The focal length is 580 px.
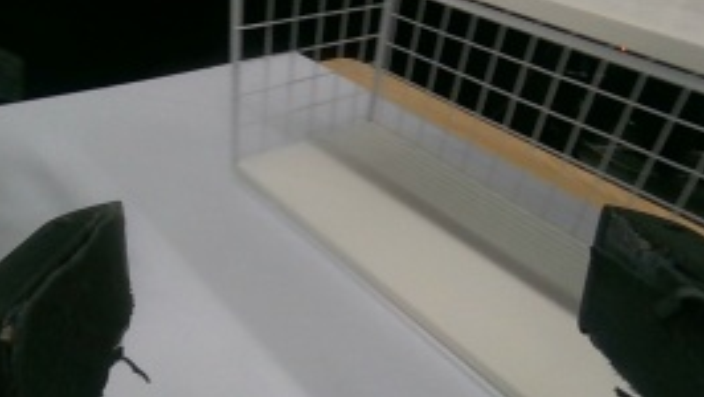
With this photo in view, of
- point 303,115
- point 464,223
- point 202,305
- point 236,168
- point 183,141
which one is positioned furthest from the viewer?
point 303,115

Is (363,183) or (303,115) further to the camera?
(303,115)

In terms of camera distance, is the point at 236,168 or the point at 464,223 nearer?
the point at 464,223

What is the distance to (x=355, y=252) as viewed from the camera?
0.386 metres

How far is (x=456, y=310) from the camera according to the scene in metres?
0.351

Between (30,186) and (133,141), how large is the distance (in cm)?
10.3

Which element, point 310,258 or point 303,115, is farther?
point 303,115

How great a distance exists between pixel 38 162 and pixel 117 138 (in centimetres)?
7.2

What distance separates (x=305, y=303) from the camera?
1.178ft

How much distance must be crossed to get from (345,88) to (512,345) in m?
0.388

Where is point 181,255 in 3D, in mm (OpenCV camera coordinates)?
(-116, 38, 378)

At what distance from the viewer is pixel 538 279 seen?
1.263 feet

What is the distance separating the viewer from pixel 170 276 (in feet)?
1.183

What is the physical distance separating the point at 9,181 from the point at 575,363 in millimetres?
413

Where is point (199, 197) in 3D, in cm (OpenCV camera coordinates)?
(-11.9, -0.1, 43.9)

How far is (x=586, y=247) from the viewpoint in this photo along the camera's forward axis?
1.391 feet

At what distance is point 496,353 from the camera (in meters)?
0.327

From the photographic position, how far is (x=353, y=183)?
1.499ft

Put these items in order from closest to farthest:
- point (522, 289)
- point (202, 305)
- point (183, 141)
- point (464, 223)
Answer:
1. point (202, 305)
2. point (522, 289)
3. point (464, 223)
4. point (183, 141)

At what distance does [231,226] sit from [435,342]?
0.168 m

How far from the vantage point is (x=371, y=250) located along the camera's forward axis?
0.389 m

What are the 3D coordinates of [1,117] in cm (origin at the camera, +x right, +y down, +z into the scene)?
(-32.4, -7.5, 50.1)

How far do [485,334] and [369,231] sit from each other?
0.359 ft
